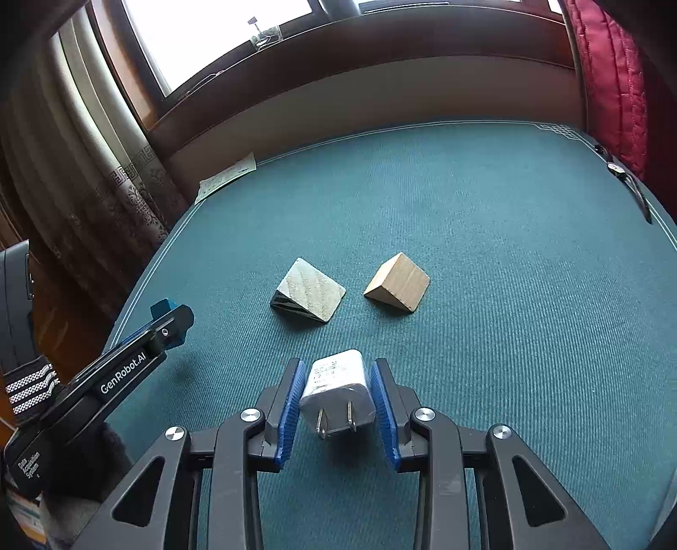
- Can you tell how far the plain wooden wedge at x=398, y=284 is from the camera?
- 6.2 inches
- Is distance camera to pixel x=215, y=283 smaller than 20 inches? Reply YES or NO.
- YES
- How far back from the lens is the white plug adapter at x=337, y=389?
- 3.9 inches
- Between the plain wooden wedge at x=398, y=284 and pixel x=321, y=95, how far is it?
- 17.6 inches
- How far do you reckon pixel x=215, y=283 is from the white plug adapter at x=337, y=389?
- 8.0 inches
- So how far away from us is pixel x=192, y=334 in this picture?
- 8.4 inches
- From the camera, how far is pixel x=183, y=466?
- 2.1 inches
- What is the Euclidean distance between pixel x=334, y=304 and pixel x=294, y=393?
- 3.6 inches
